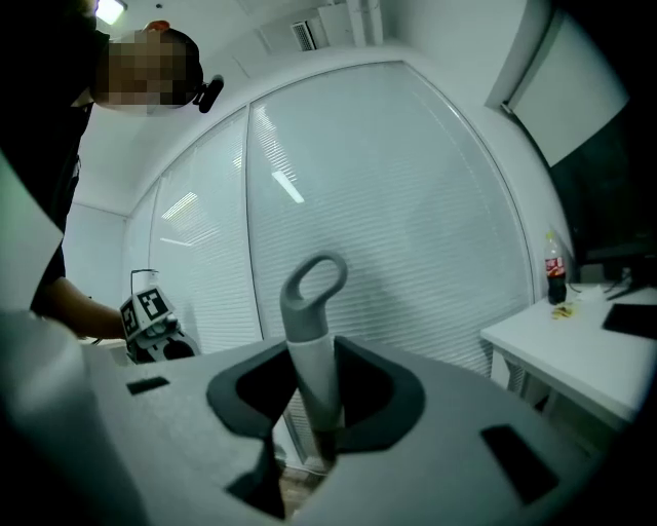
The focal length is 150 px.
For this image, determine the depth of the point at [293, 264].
The point at [293, 264] lies at roughly 576 mm from the camera.
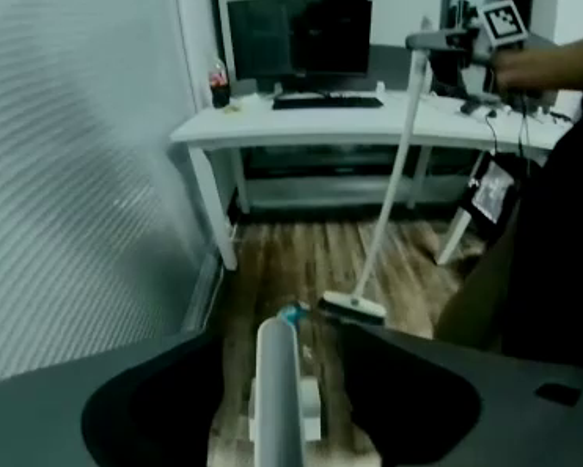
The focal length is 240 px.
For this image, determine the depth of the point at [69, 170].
The point at [69, 170] lies at roughly 364 mm from the camera.
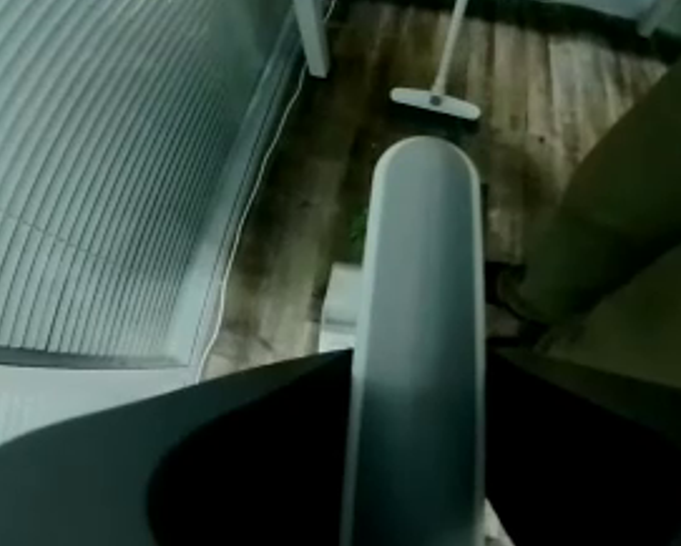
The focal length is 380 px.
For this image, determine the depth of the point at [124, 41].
The point at [124, 41] lies at roughly 452 mm from the camera.
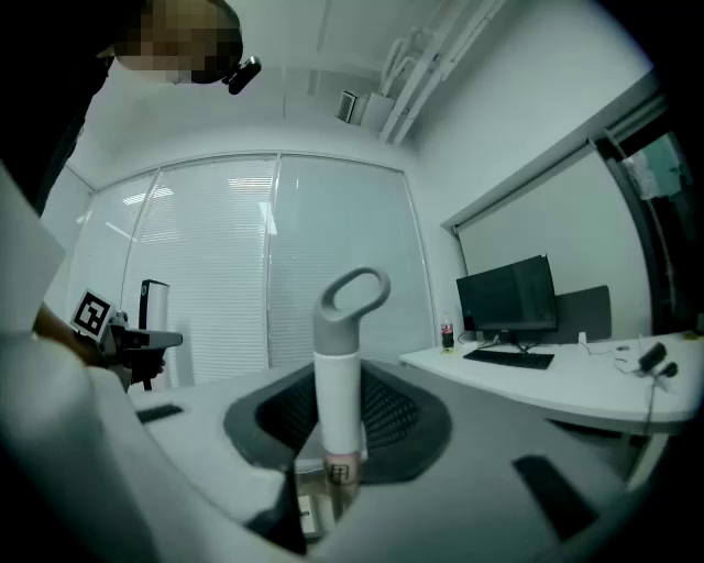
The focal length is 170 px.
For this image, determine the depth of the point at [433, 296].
The point at [433, 296] lies at roughly 1179 mm from the camera.
